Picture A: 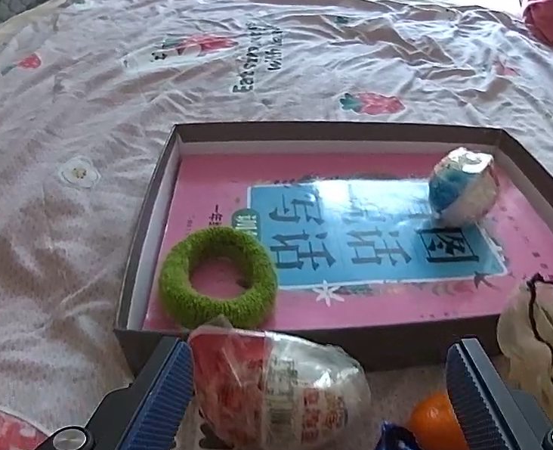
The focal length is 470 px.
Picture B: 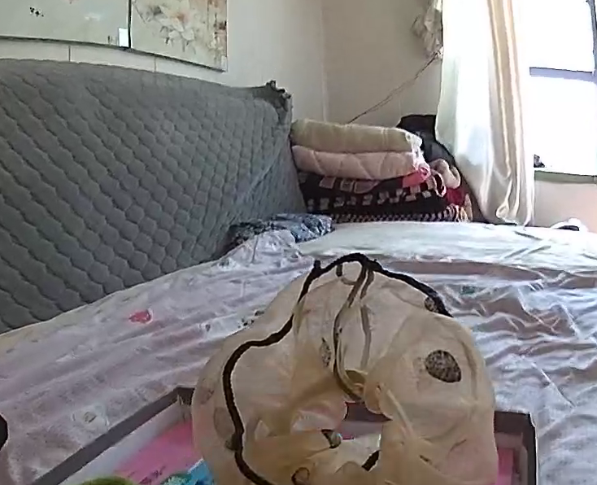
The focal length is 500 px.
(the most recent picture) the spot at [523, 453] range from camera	0.287 m
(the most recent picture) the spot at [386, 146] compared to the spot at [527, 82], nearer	the spot at [386, 146]
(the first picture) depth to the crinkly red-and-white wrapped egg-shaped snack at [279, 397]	0.168 m
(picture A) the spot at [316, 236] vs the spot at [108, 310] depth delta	0.055 m
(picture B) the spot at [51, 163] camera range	0.973 m
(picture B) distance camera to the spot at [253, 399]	0.124 m
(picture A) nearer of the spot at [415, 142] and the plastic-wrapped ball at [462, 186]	the plastic-wrapped ball at [462, 186]
